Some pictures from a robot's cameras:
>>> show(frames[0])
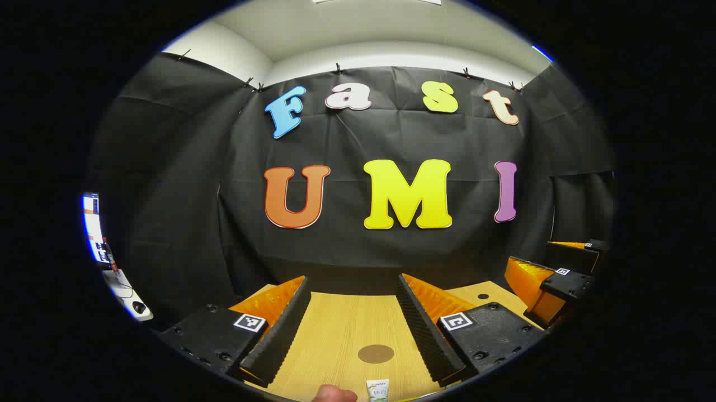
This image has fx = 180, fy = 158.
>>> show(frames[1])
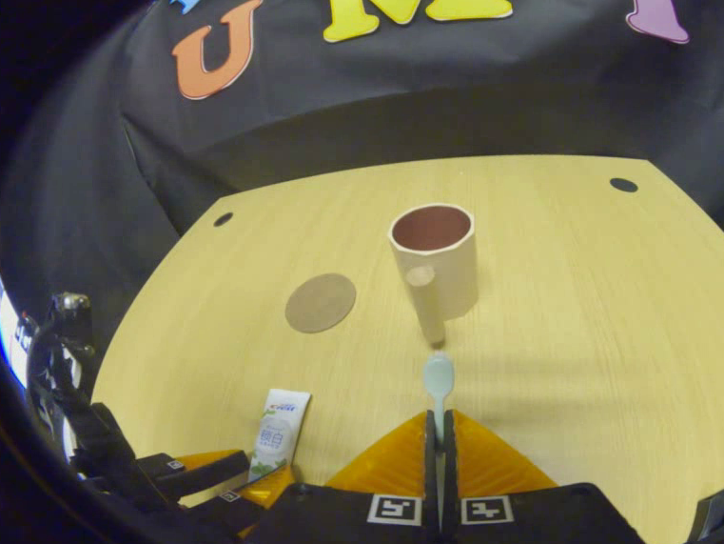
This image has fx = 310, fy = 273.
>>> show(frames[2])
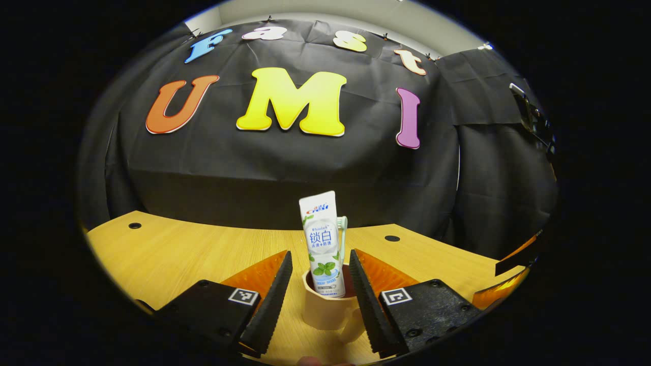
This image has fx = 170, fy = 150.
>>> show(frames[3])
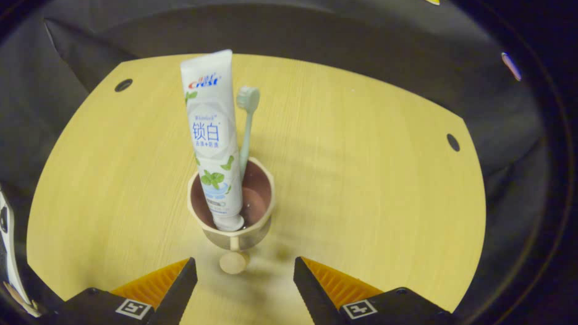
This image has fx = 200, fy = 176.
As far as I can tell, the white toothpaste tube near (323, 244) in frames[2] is 14.9cm from the camera.
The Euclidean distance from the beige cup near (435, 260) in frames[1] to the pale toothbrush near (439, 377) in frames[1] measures 11.9cm.
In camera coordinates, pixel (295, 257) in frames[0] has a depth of 65.1cm.
